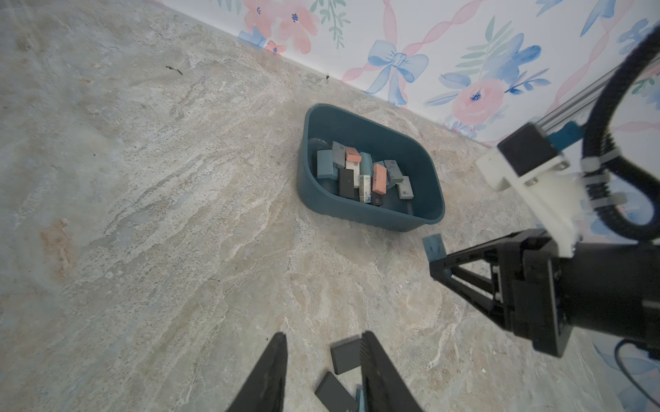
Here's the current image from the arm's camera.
Question: Compared with the jaws, is the dark teal plastic storage box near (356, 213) on the left or the right?
Answer: right

Question: What advance is still needed to bring the fingertips level with the dark teal plastic storage box in inches? Just the number.
Answer: 8.8

